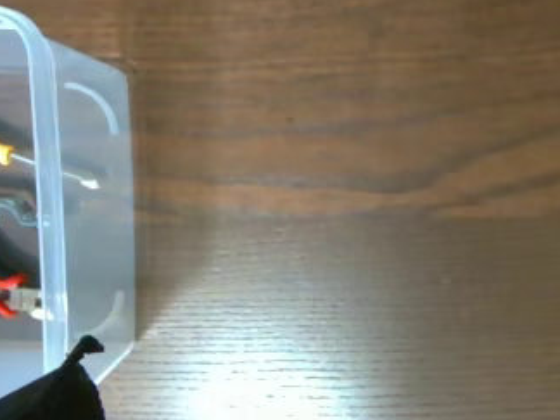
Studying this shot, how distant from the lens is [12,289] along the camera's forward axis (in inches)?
13.55

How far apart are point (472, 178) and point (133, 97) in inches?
7.62

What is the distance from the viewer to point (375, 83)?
0.982 feet

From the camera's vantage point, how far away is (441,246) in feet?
0.987

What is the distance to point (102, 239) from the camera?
11.87 inches

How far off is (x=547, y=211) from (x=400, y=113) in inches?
3.79

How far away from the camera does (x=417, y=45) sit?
293 millimetres

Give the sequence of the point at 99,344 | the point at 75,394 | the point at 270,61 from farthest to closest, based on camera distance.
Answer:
the point at 270,61, the point at 99,344, the point at 75,394

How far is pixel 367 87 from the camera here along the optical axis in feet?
0.985

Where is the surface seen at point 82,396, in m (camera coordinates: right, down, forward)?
(-0.031, 0.030, 0.095)

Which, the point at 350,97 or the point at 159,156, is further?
the point at 159,156

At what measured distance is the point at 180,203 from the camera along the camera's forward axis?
1.078 ft

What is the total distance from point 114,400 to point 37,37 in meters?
0.215

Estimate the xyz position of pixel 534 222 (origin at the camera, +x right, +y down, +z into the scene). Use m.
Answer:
(0.139, 0.007, 0.289)

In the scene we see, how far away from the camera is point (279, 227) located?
31.8cm

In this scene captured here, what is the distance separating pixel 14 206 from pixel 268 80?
0.535ft

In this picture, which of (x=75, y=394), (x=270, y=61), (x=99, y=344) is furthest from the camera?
(x=270, y=61)

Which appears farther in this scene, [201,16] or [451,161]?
[201,16]

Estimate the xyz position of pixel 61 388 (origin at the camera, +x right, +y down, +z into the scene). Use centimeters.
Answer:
(-3.2, 2.6, 8.9)

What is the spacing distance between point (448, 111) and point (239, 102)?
11.5cm

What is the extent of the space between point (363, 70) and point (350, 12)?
1.23 inches

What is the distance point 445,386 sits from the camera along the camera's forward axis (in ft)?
1.012

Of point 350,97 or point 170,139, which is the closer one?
point 350,97
